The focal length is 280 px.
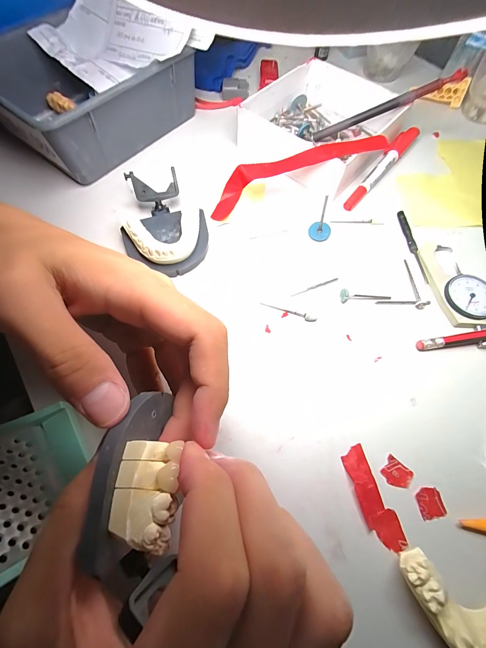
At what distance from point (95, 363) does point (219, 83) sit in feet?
1.276

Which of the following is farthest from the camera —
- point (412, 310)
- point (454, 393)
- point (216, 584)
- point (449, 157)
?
point (449, 157)

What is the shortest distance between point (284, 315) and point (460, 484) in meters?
0.154

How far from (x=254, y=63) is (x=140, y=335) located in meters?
0.425

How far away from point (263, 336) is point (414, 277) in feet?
0.455

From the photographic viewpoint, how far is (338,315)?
0.219 metres

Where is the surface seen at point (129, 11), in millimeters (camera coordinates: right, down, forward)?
(-108, -298, 266)

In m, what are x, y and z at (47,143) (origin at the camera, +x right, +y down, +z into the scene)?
(-0.166, -0.153, 0.238)

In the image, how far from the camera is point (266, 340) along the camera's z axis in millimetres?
213

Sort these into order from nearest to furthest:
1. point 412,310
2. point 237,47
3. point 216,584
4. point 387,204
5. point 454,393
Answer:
point 216,584
point 454,393
point 412,310
point 387,204
point 237,47

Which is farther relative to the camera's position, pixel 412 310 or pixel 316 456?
pixel 412 310

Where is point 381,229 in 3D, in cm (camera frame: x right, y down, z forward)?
(12.7, -8.7, 25.7)

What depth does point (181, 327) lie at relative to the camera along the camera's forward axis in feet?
0.373

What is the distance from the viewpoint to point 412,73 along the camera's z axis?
0.362m

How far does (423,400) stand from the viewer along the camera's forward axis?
0.196m

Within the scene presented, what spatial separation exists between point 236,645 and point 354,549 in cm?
11.6

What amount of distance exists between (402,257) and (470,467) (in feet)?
0.533

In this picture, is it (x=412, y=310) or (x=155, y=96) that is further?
(x=155, y=96)

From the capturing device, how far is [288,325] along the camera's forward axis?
21.8 cm

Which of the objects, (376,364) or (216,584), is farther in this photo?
(376,364)

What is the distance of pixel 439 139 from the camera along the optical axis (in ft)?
1.037

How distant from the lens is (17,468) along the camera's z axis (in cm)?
15.7

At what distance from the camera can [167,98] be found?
0.914 feet
